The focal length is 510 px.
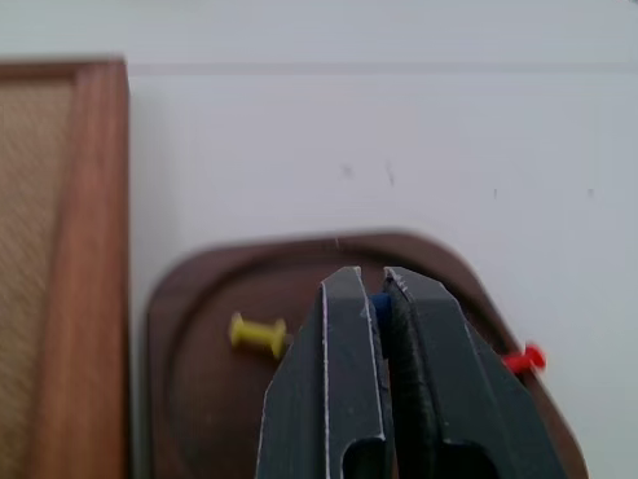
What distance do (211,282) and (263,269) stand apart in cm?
1.7

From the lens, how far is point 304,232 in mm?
176

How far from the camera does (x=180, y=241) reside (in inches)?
6.37

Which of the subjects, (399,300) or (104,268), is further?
(104,268)

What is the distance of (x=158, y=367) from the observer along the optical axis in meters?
0.12

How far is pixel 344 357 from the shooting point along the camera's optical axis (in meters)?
0.07

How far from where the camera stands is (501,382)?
67 millimetres

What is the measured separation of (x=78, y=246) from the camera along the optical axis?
14.0 centimetres

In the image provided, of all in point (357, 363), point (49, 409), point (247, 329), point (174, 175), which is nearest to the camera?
point (357, 363)

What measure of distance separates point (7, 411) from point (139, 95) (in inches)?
6.11

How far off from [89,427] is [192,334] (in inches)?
1.27

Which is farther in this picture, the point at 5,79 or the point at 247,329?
the point at 5,79

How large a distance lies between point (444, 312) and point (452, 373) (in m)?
0.01

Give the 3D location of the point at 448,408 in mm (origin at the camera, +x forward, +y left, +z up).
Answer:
(62, -15, -20)

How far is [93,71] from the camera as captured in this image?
0.22 metres

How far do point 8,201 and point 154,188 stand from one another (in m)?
0.05

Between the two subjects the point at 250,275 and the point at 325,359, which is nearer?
the point at 325,359

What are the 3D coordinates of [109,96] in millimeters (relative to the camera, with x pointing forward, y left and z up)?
(202, 85, 58)

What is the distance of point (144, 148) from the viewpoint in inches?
7.70

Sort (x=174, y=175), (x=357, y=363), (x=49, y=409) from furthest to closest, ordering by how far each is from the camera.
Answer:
1. (x=174, y=175)
2. (x=49, y=409)
3. (x=357, y=363)

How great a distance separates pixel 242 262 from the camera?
14.6 centimetres

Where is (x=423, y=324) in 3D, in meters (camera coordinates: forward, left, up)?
(0.074, -0.015, -0.012)

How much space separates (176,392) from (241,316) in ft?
0.09
